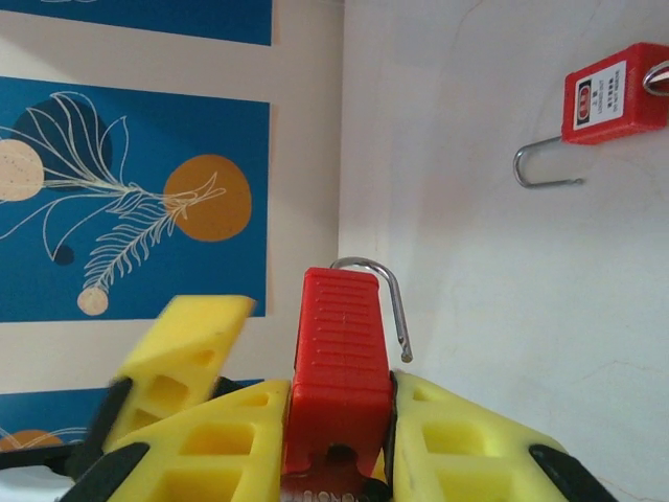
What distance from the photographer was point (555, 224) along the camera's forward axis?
10.30 inches

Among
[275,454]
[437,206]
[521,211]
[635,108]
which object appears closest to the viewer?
[275,454]

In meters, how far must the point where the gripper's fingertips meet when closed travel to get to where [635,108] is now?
0.197

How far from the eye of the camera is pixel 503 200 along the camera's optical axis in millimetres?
312

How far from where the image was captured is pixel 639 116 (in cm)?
19.0

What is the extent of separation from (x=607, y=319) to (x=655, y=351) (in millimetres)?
29

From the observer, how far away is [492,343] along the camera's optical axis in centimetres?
32.2

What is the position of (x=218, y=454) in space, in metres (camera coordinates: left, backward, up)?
(0.020, -0.071, -0.036)

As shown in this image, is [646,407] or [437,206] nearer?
[646,407]

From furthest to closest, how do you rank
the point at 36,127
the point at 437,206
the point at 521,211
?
1. the point at 36,127
2. the point at 437,206
3. the point at 521,211

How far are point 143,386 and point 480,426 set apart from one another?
8.9cm

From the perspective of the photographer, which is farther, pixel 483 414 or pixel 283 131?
pixel 283 131

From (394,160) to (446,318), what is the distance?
0.724 feet

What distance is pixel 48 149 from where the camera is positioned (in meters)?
0.698

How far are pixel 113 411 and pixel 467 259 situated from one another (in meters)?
0.306

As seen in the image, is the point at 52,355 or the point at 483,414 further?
the point at 52,355

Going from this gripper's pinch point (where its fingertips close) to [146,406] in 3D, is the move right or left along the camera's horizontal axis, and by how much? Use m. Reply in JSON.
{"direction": "left", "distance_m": 0.053}

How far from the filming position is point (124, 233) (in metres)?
0.732

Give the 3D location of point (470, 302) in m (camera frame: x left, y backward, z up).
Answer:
(-0.119, -0.352, -0.044)

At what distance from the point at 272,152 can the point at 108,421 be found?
71.3 centimetres

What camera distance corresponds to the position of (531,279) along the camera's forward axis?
0.281 meters

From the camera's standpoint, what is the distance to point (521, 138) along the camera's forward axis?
0.965ft

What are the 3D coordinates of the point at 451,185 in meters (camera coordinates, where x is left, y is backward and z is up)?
(-0.112, -0.387, 0.062)

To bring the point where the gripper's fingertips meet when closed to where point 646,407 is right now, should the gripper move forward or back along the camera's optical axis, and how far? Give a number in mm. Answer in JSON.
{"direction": "forward", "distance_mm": 109}

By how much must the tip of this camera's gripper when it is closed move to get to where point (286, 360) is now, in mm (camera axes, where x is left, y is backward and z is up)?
(91, -718, -182)

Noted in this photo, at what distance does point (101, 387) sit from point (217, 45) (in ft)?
2.165

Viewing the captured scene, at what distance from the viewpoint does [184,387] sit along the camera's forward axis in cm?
11.8
